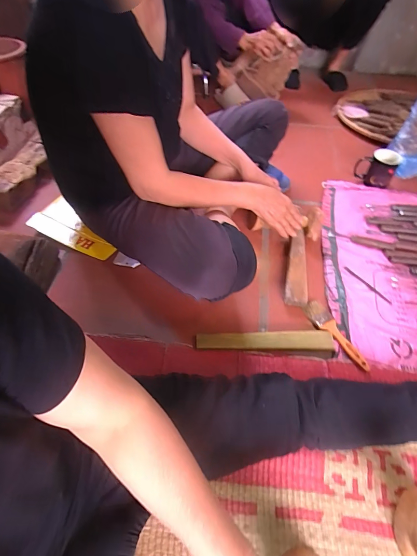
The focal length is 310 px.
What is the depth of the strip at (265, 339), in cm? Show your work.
Edges: (195, 338), (334, 340)
True size across the line of sight ~ 29.1 cm
Apparent size = sqrt((334 - 195)**2 + (340 - 338)**2) = 139 px
Depth = focal length * true size / apparent size = 310 * 29.1 / 139 = 64.9 cm
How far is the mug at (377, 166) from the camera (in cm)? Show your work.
Edges: (386, 148), (366, 185)
True size across the line of sight ~ 13.3 cm
Apparent size = sqrt((386 - 366)**2 + (185 - 148)**2) = 42 px
Depth = focal length * true size / apparent size = 310 * 13.3 / 42 = 98.2 cm
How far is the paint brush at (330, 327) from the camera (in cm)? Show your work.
Edges: (308, 301), (366, 372)
True size across the line of sight ~ 19.5 cm
Apparent size = sqrt((366 - 308)**2 + (372 - 301)**2) = 92 px
Depth = focal length * true size / apparent size = 310 * 19.5 / 92 = 65.7 cm
